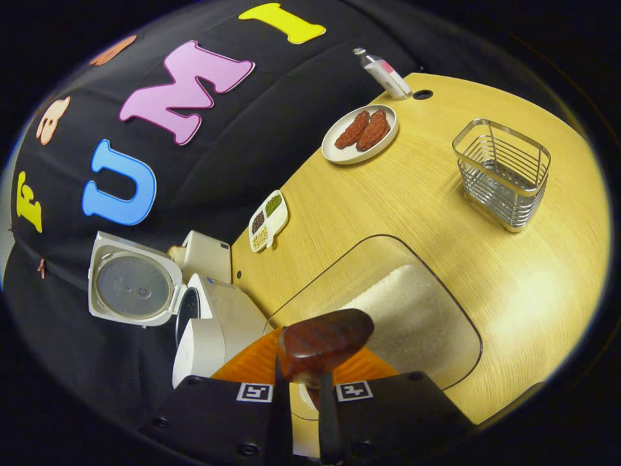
Any idea how far the cooker at pixel (x=216, y=323) is from the white box at pixel (x=206, y=255)?
Answer: 36.6 centimeters
whats closer to the camera pixel (x=363, y=149) or the white box at pixel (x=206, y=255)
Answer: pixel (x=363, y=149)
I'd like to know how much farther the cooker at pixel (x=216, y=323) is than pixel (x=447, y=269) from where the camera is.
Answer: 3.5 centimeters
Let me know how far beyond pixel (x=410, y=243) pixel (x=143, y=312) sits along the viewing direction.
Answer: 9.6 centimeters
Distance of pixel (x=396, y=212) relative to pixel (x=143, y=312)?
Answer: 59.8 centimeters
Depth difference? pixel (x=245, y=204) vs. pixel (x=306, y=276).
Answer: 33.0 centimeters
